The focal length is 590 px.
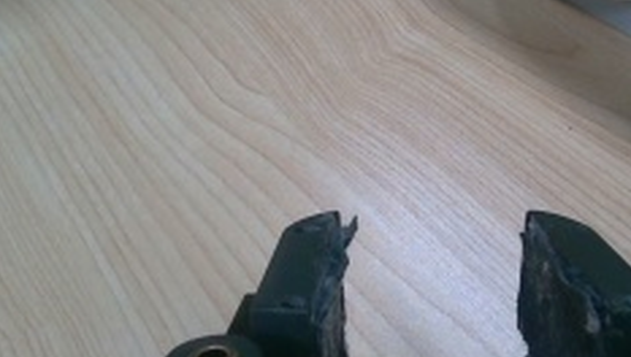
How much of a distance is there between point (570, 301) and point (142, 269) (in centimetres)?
14.5

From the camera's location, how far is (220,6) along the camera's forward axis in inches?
10.37

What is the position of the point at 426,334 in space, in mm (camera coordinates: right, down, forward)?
(30, 42, 154)

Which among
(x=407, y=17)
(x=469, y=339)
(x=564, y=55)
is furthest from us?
(x=407, y=17)

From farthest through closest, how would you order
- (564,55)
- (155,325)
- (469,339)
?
1. (564,55)
2. (155,325)
3. (469,339)

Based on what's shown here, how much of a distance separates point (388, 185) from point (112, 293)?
0.302 ft

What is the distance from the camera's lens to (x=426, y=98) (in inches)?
8.04

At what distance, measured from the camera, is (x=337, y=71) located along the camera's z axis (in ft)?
0.73

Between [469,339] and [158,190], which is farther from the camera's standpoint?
[158,190]

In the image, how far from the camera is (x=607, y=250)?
81mm

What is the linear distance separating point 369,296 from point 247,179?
2.44 inches

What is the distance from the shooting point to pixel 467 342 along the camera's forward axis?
0.15m

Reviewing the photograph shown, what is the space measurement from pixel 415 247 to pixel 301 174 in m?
0.05

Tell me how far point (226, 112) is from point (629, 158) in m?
0.14

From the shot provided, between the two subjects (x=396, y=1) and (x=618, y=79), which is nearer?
(x=618, y=79)

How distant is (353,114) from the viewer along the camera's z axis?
0.21 metres

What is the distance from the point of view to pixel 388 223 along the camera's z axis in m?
0.18

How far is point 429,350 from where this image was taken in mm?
151

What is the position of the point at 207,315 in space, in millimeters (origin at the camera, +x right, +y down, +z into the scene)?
(-31, 40, 175)

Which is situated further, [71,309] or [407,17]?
[407,17]

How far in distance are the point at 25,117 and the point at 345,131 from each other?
13.2 cm

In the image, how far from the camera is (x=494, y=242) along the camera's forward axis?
0.17 meters

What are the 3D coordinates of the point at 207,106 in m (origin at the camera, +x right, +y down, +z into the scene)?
(-0.039, -0.026, 0.228)
